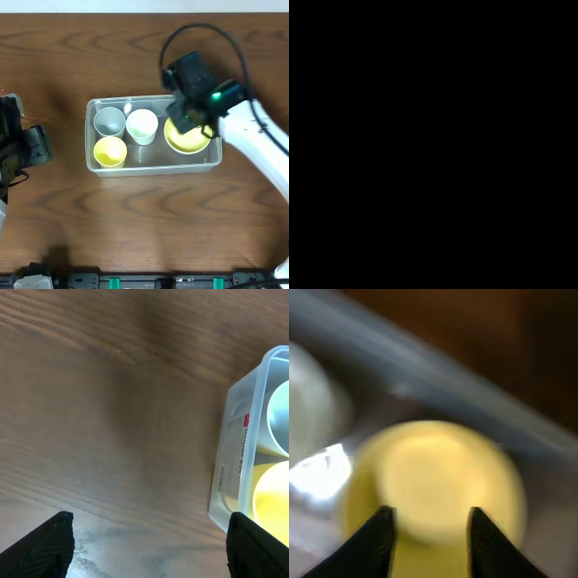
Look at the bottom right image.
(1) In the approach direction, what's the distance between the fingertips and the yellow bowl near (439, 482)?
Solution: 10.8 centimetres forward.
